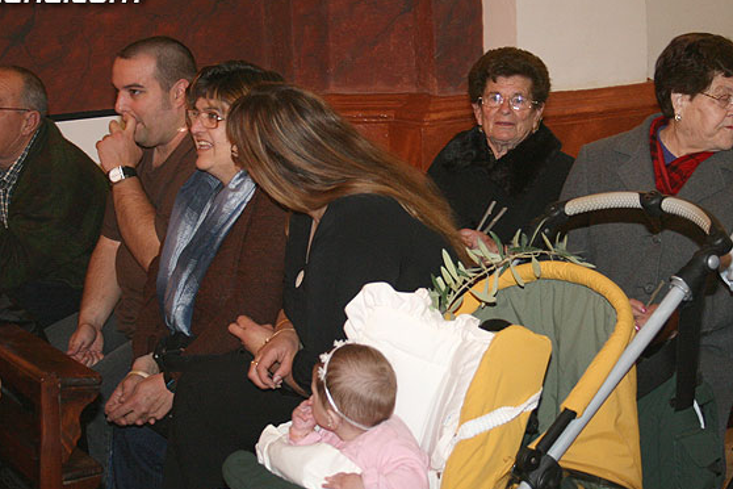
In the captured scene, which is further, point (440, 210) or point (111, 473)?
point (111, 473)

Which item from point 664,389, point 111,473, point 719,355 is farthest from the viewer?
point 111,473

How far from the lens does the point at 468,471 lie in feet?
6.13

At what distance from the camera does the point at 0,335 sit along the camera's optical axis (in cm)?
263

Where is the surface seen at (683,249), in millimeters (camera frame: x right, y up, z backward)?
(946, -14, -2795)

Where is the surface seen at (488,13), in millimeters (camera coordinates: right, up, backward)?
(549, 1041, -4244)

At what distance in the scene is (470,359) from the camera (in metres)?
1.93

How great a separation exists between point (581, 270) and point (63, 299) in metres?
2.25

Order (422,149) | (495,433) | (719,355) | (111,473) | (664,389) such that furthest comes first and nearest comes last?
(422,149), (111,473), (719,355), (664,389), (495,433)

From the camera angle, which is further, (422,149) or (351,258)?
(422,149)

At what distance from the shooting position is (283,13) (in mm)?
4714

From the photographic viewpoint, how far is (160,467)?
3031 mm

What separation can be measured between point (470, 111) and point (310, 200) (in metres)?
1.97

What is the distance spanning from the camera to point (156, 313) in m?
3.10

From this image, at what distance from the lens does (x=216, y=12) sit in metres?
4.77

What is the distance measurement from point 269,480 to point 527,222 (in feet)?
5.55

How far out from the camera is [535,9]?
4.08 meters

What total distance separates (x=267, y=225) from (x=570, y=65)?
1957 millimetres

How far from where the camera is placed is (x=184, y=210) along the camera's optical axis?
3.03 meters

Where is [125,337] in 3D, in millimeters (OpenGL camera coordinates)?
(-911, -350, -3538)

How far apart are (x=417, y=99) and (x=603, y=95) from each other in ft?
2.77

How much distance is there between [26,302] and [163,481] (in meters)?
1.20

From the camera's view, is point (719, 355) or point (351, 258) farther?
point (719, 355)
